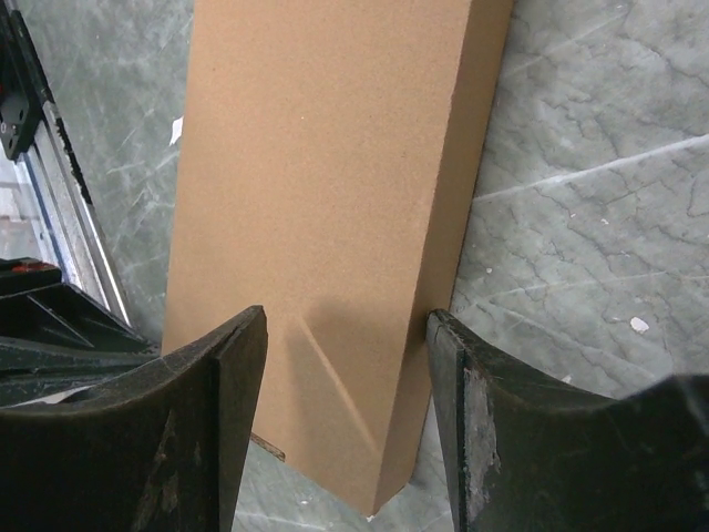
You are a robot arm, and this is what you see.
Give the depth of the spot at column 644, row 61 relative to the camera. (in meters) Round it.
Close to 0.13 m.
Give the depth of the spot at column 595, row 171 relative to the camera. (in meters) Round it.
Close to 0.13 m.
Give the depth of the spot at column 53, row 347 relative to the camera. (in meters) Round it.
Close to 0.20 m.
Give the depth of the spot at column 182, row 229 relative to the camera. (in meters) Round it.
Close to 0.20 m.
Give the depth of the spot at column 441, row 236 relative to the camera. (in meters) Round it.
Close to 0.14 m.
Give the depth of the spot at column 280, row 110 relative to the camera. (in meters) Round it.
Close to 0.16 m.
